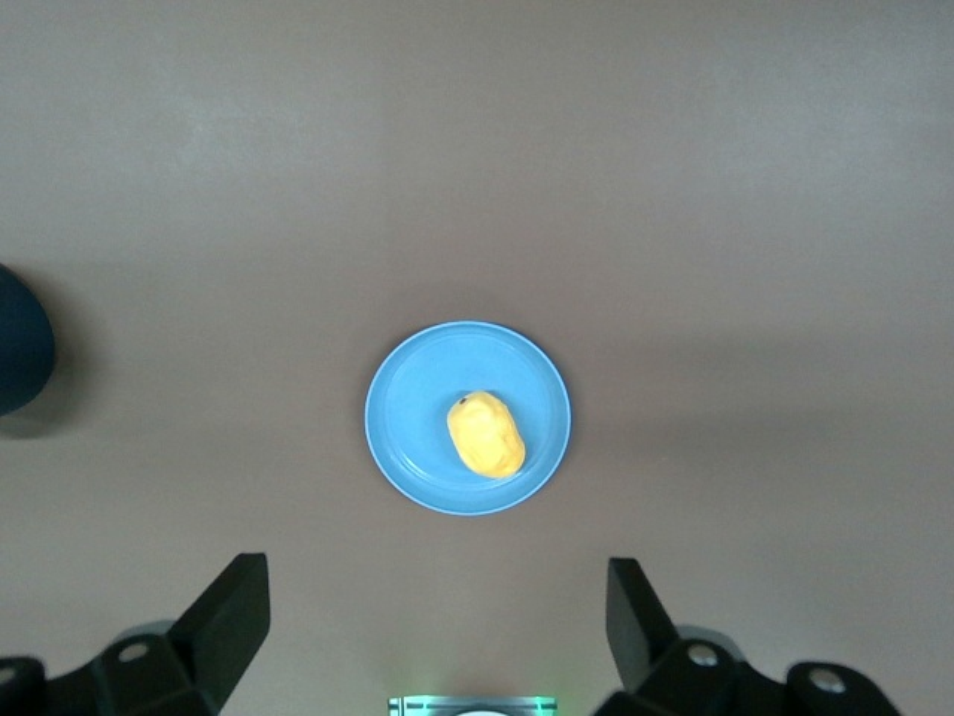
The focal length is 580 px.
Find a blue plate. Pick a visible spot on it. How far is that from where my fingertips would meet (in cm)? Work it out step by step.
Where the fingertips would meet: pixel (442, 570), depth ~ 16.4 cm
Blue plate: pixel (449, 361), depth ~ 55.5 cm
Ahead = object depth - fingertip depth = 55.5 - 16.4 = 39.1 cm
Right of the fingertips ~ -1.9 cm
Down from the fingertips ~ -5.8 cm
Total distance = sqrt(ahead**2 + right**2 + down**2) = sqrt(39.1**2 + (-1.9)**2 + (-5.8)**2) = 39.6 cm
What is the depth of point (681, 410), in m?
0.572
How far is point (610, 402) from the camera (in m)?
0.570
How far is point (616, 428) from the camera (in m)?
0.577
